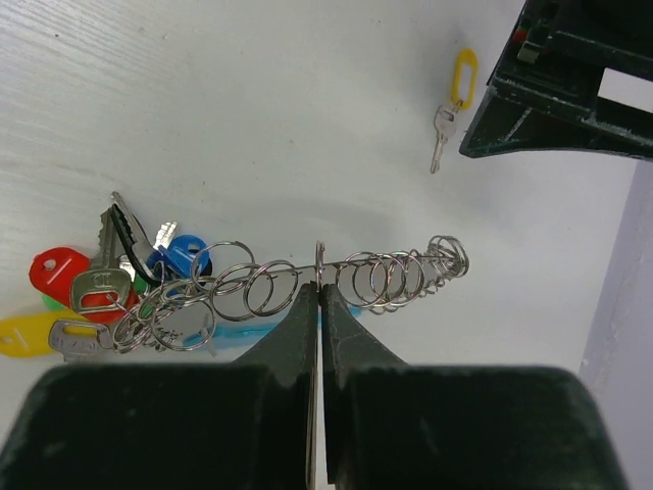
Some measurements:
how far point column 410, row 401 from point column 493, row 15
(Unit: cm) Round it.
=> Close to 38 centimeters.
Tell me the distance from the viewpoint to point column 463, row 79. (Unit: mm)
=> Its depth is about 321 millimeters.
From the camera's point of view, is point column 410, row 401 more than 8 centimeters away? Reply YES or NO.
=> NO.
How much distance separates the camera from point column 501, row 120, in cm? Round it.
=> It's 24 centimeters away.
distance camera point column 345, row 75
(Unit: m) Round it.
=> Approximately 0.25 meters.
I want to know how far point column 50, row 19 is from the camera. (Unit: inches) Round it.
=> Around 7 inches.
